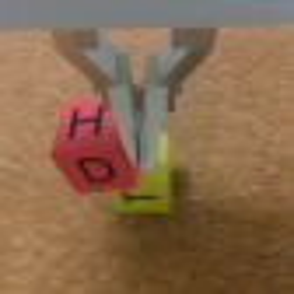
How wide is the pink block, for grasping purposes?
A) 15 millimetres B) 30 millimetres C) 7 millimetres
B) 30 millimetres
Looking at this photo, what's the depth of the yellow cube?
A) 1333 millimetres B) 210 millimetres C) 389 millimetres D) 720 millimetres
B) 210 millimetres
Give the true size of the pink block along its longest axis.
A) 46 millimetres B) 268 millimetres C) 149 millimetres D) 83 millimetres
A) 46 millimetres
